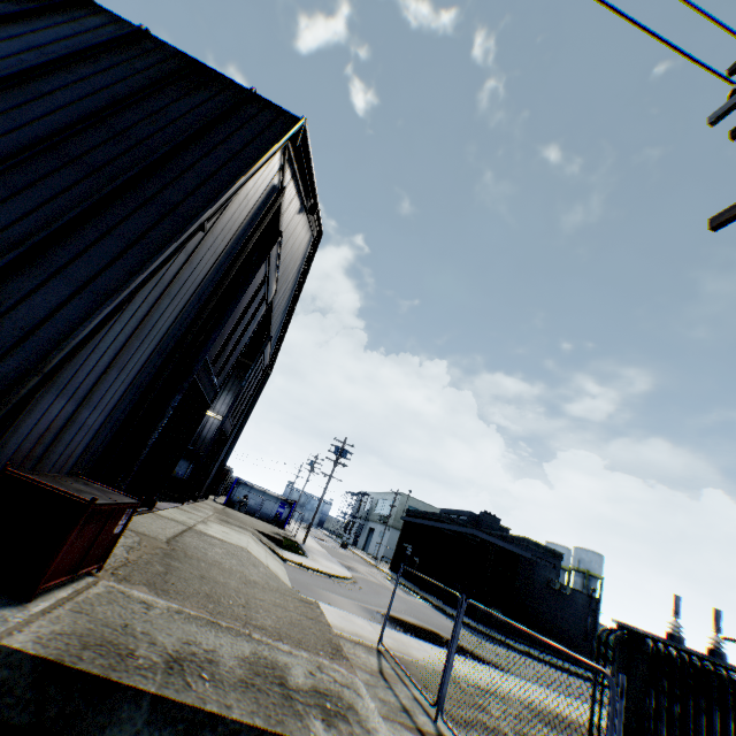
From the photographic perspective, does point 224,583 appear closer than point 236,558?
Yes

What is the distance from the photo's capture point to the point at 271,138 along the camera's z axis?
352 inches

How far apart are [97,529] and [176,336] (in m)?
5.06

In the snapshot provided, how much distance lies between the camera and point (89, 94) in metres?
7.48

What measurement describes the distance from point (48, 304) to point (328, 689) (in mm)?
6734

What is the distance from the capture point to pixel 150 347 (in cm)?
809

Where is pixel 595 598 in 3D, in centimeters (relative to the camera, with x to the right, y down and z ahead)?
(1915, 1944, 3103)

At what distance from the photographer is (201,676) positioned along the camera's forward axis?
13.9 ft

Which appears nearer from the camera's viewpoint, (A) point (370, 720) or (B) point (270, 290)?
(A) point (370, 720)

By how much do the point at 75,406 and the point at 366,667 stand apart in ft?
26.8

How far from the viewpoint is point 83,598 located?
16.2 ft

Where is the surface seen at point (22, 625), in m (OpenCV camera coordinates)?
(-3.61, 2.69, 3.85)

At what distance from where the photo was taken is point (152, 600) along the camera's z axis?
578 cm

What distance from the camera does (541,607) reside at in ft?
96.8

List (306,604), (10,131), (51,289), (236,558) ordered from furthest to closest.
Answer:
(236,558) → (306,604) → (10,131) → (51,289)

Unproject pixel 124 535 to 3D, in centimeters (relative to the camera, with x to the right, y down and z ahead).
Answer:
(-589, 405, 891)

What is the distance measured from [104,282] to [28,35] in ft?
22.3

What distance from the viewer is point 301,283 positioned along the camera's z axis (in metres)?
25.1

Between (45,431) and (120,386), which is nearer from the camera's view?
(45,431)

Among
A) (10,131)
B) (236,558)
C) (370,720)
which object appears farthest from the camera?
(236,558)

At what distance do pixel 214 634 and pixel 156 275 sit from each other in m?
6.16

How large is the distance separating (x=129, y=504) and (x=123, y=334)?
302cm

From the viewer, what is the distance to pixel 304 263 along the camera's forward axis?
76.9 ft
